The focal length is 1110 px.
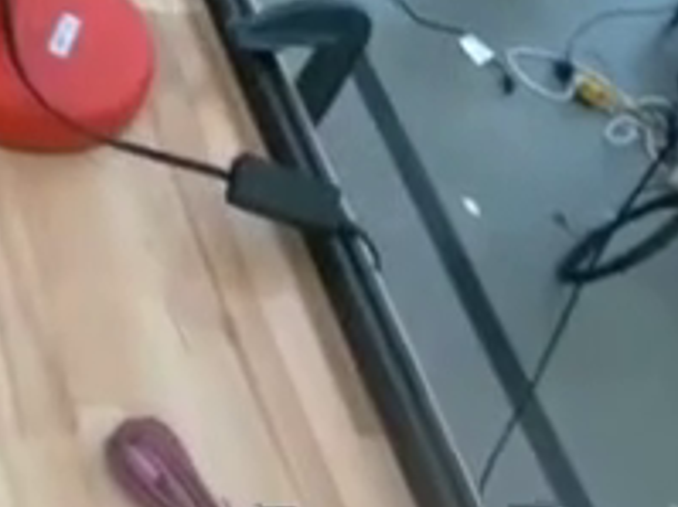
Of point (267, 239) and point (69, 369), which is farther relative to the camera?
point (267, 239)

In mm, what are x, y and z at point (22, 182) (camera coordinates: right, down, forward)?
(-153, -33, 533)

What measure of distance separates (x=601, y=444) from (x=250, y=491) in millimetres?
1592

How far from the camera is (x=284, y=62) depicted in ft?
2.295

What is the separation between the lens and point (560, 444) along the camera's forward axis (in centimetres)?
192.2

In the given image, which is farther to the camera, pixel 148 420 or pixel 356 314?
pixel 356 314

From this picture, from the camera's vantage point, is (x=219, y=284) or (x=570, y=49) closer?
(x=219, y=284)

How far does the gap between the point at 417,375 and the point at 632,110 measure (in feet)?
7.813

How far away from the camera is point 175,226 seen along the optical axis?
0.565m

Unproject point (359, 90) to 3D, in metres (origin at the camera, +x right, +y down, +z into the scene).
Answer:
(0.039, -0.330, 2.322)

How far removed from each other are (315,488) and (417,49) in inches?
83.04

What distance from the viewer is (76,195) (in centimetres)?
54.6

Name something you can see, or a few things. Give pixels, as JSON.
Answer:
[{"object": "purple cable", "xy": [178, 491]}]

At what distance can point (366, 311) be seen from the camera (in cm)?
56.7

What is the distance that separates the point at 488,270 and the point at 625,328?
32.1 cm

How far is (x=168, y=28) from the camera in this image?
2.179 ft

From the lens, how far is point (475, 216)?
87.80 inches

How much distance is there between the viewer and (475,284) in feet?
6.845
